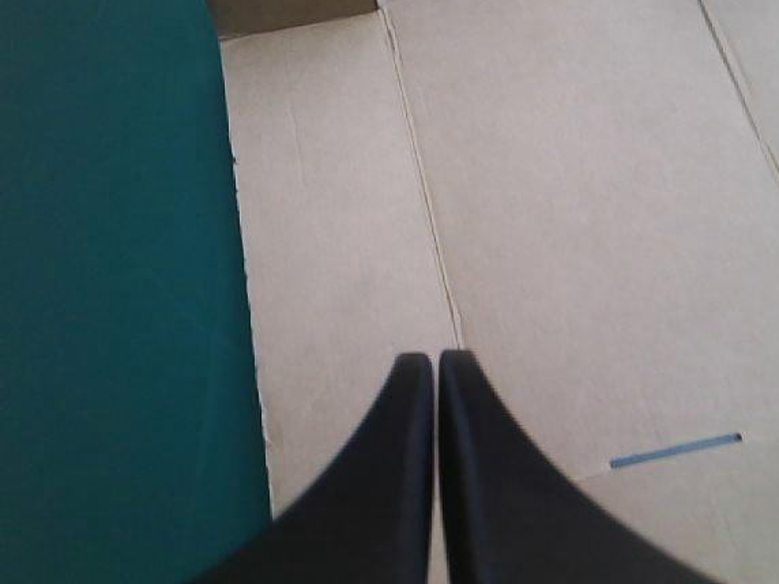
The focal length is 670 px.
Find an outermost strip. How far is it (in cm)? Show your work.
Location: (328, 203)
Endpoints: (246, 271), (434, 250)
Span in the image = sqrt((434 - 246)**2 + (271 - 250)**2) = 189 px
Physical span ~ 9.8 cm
Distance = focal length * physical span / span in the image = 670 * 9.8 / 189 = 34.7 cm
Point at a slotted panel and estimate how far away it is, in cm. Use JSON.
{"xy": [586, 203], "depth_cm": 33.8}
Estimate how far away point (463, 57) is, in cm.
37.1
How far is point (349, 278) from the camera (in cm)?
34.2
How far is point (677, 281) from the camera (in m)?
0.32
